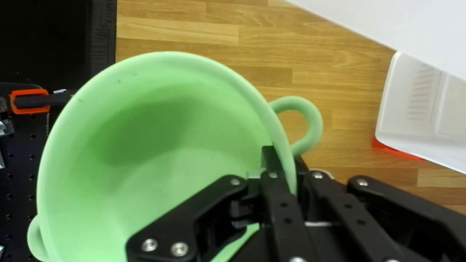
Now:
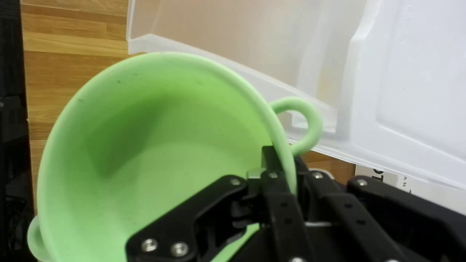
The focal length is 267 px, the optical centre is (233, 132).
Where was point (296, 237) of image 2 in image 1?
on the gripper
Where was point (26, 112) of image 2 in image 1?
hidden
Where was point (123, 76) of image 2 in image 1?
moved
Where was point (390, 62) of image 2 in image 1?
out of view
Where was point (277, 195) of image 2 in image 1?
on the gripper
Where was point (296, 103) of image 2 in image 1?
moved
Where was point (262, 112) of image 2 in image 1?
moved
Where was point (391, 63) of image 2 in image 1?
out of view
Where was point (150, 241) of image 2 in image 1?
on the gripper
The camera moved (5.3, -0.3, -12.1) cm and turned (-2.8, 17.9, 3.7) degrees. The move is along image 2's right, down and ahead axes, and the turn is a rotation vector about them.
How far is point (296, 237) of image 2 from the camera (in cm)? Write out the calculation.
Match in image 1: it moves with the camera, so can't triangulate
Depth by eye ≈ 7.9 cm
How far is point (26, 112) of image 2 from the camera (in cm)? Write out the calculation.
Match in image 1: hidden, so can't triangulate
Depth by eye ≈ 40.3 cm
